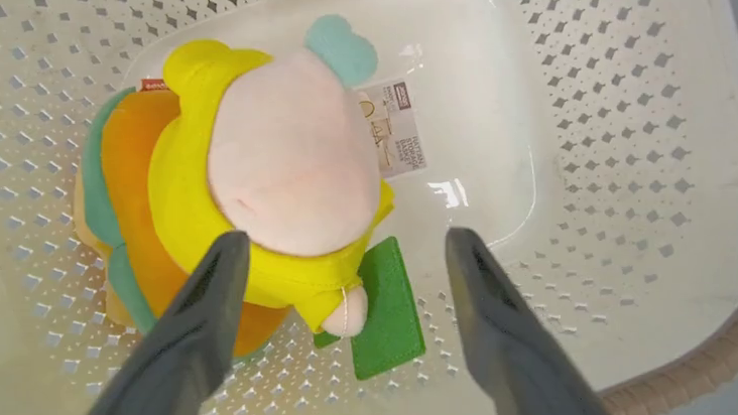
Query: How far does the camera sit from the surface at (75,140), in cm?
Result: 24 centimetres.
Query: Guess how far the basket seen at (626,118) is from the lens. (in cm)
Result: 23 centimetres.
